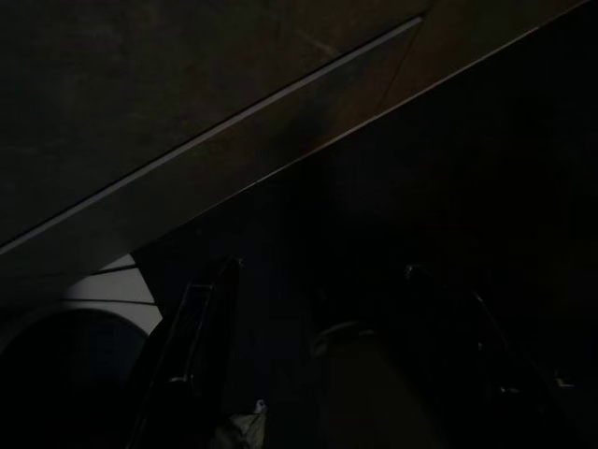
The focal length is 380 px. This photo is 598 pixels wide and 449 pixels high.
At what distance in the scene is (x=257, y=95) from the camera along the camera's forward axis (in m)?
0.328

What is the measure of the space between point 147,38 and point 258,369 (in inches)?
22.31

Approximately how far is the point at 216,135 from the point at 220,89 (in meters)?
0.070

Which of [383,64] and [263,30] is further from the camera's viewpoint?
[383,64]

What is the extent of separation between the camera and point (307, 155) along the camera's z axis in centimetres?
67.7

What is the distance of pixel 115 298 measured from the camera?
2.145ft

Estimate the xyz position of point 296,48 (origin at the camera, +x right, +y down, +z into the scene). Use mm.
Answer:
(-3, -133, 290)

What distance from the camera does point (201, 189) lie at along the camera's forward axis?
480 millimetres

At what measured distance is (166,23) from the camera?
0.197 m

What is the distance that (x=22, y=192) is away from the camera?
267 millimetres

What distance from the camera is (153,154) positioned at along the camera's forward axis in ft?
1.054

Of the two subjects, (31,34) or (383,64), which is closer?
(31,34)

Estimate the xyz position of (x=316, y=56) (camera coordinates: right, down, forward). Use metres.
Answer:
(0.013, -0.139, 0.318)

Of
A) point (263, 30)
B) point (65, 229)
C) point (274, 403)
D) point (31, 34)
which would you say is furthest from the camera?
point (274, 403)

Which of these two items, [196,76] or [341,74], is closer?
[196,76]

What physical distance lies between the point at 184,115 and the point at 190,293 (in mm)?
234

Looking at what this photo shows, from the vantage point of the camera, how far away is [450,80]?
0.693 meters

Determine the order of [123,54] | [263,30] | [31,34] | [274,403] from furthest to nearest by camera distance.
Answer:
[274,403]
[263,30]
[123,54]
[31,34]

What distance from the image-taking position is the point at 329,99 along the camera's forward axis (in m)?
0.423

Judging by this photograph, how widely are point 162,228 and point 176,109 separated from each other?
1.049 feet

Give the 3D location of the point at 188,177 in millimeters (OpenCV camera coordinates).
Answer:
(-123, -49, 414)

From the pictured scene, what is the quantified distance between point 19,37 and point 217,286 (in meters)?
0.154

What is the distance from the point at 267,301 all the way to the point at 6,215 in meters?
0.434
